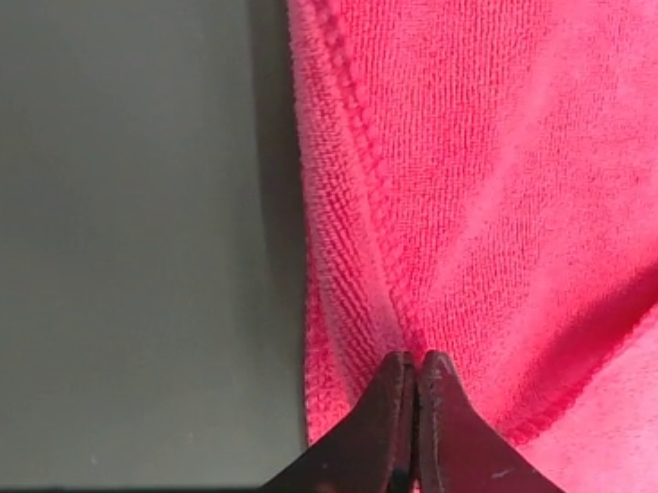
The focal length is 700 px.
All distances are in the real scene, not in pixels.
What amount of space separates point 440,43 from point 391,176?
0.030 metres

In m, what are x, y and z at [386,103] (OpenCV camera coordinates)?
(0.013, -0.031, 0.151)

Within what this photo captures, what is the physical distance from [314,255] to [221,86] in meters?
0.039

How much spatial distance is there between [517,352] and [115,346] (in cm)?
9.9

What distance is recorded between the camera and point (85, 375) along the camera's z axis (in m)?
0.149

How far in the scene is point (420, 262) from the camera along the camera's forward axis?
163 millimetres

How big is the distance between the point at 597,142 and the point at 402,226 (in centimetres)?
5.7

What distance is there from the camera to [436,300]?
0.167 metres

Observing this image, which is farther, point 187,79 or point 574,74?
point 574,74

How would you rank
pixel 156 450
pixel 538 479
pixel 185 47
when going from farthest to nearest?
pixel 156 450 > pixel 185 47 > pixel 538 479

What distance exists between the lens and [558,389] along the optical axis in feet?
0.628

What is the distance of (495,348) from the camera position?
6.96 inches

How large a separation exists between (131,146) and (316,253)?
0.042 metres

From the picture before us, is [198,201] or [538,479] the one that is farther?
[198,201]

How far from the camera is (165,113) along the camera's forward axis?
140 mm

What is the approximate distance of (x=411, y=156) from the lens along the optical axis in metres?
0.156

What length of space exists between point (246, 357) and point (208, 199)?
3.7cm

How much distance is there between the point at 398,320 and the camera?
0.528 feet

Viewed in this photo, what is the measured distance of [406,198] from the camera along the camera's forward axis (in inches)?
6.22

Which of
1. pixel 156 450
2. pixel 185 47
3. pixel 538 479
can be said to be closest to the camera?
pixel 538 479

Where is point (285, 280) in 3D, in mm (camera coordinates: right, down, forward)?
(-9, 8, 157)

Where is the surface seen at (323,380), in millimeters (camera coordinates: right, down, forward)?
(-1, 31, 164)
